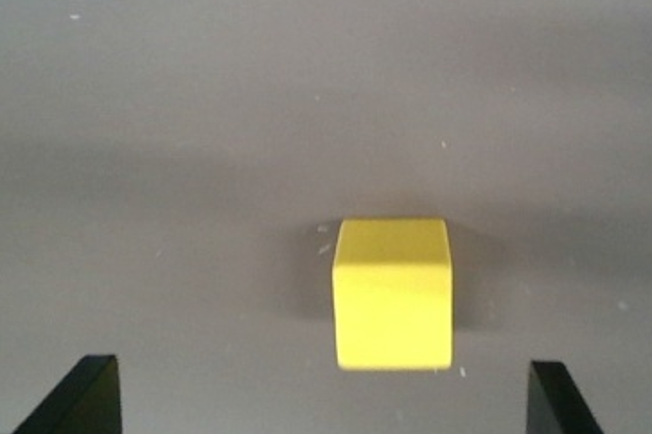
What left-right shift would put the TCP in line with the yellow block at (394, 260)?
About 20 mm right, I think.
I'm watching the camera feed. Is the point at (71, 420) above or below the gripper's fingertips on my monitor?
In the picture, the point at (71, 420) is below the gripper's fingertips.
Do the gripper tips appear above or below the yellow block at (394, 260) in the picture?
In the picture, the gripper tips are below the yellow block at (394, 260).
